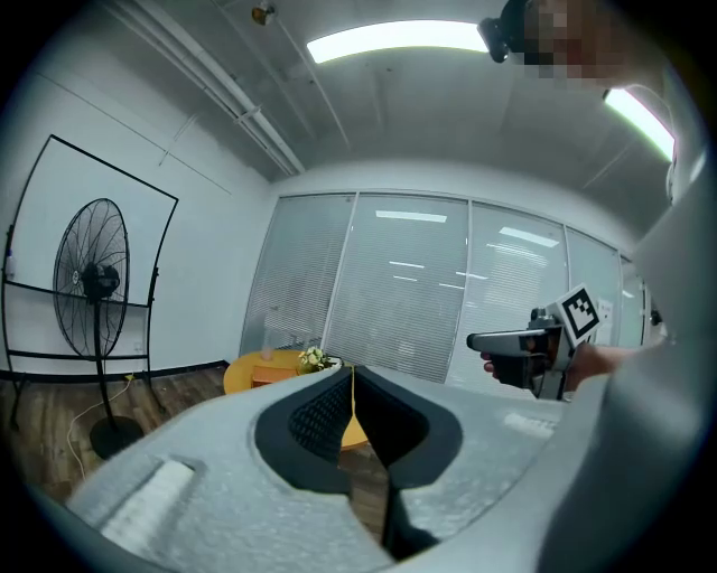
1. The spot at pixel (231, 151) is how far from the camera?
143.8 centimeters
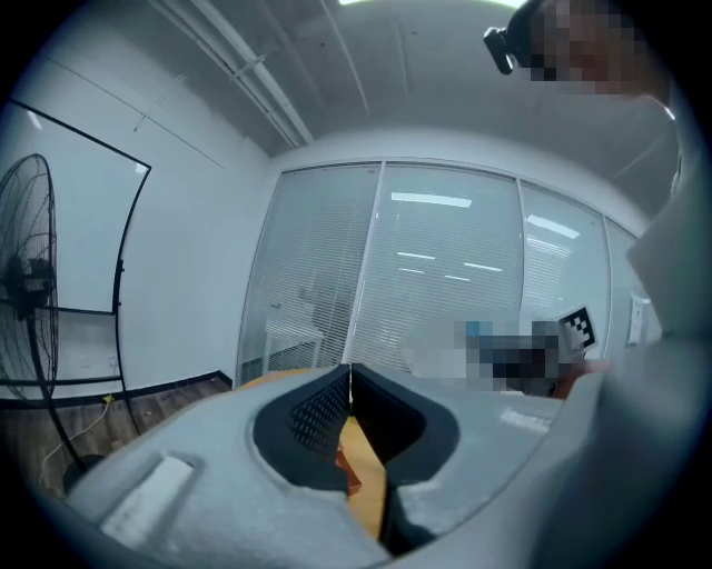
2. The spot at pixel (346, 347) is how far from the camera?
114.7 centimeters
